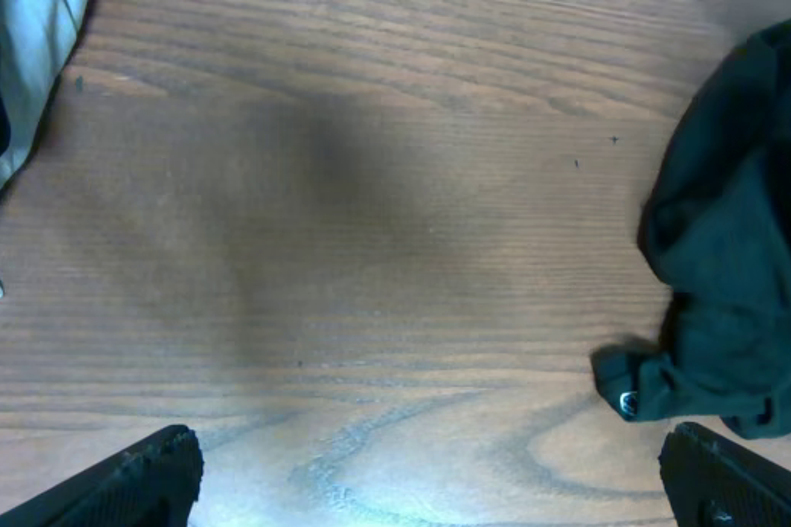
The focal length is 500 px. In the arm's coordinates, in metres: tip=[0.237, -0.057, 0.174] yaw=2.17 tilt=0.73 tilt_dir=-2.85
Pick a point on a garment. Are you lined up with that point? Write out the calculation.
Garment: at (781, 221)
Where the gripper would land if lowered straight down: (341, 412)
Gap right in the image ≈ 0.269 m
Gap up in the image ≈ 0.120 m
Image right, in the arm's axes = (cos(yaw), sin(yaw)) = (cos(2.17), sin(2.17)) = (-0.564, 0.826)
Image up, in the arm's axes = (-sin(yaw), cos(yaw)) = (-0.826, -0.564)
Move = gap right · image right + gap up · image up = 0.269 · (-0.564, 0.826) + 0.120 · (-0.826, -0.564) = (-0.251, 0.155) m
Target = tip + move = (0.237, -0.057) + (-0.251, 0.155) = (-0.014, 0.098) m
Distance to move = √((-0.251)² + 0.155²) = 0.295 m
Lined up (within 0.02 m)? 0.295 ≥ 0.02, so no
